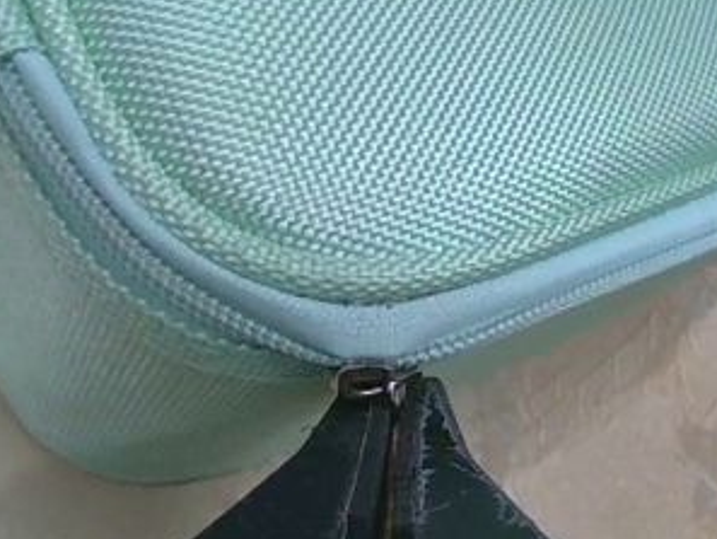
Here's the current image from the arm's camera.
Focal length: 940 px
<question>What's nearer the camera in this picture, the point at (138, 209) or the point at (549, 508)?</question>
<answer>the point at (138, 209)</answer>
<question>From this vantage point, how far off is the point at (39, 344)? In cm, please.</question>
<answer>14.0 centimetres</answer>
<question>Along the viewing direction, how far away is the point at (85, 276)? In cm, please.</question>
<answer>11.7 centimetres</answer>
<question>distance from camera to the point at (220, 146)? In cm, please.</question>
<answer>11.4 centimetres</answer>
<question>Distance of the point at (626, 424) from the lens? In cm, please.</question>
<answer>23.8 centimetres</answer>
